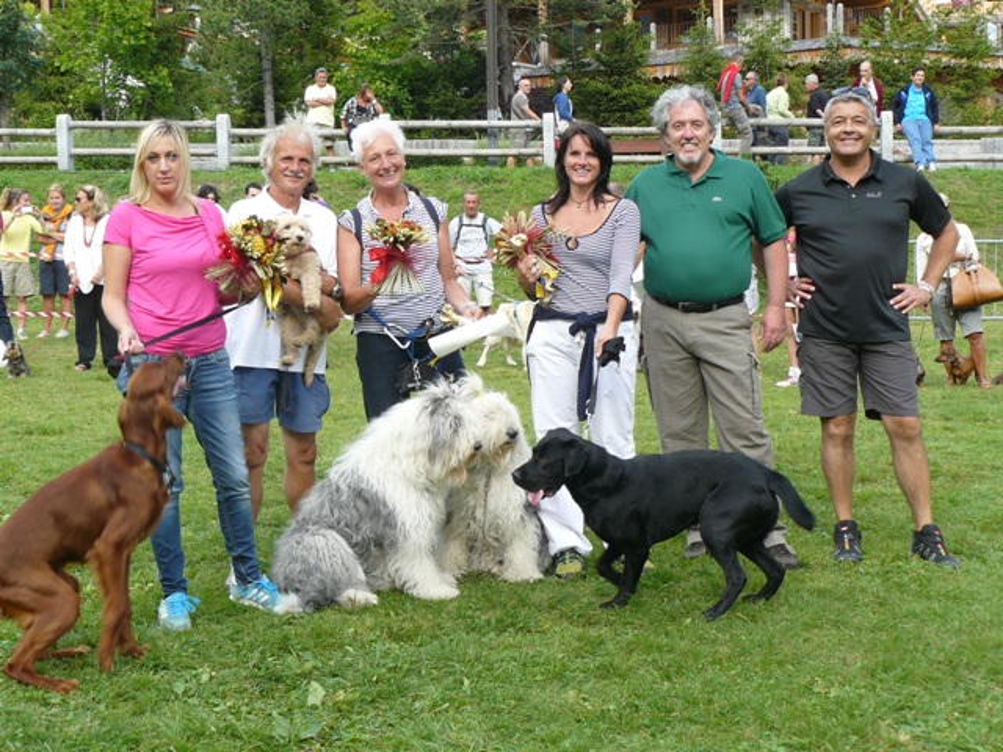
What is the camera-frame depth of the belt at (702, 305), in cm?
655.3
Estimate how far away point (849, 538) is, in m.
6.63
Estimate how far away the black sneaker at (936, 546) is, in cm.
645.0
